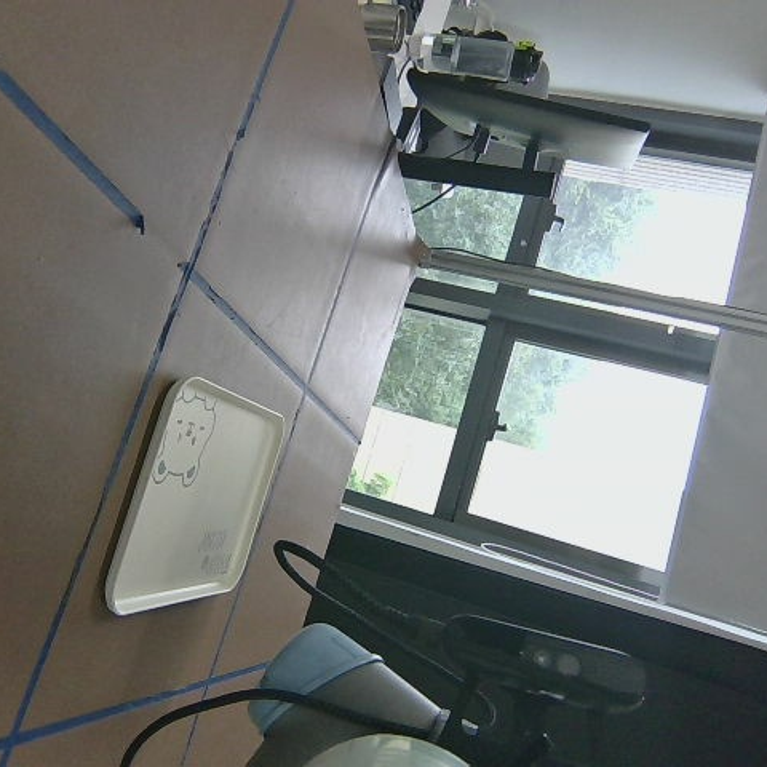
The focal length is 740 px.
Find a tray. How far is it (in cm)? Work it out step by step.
Position in the image: (214, 448)
Edges: (166, 605), (230, 392)
Apparent size = sqrt((230 - 166)^2 + (605 - 392)^2) = 222 px
Real size ≈ 22.6 cm
Depth = focal length * real size / apparent size = 740 * 22.6 / 222 = 75.3 cm
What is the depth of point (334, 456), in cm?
125.6
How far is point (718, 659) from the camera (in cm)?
194.4
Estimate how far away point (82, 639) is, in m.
0.63
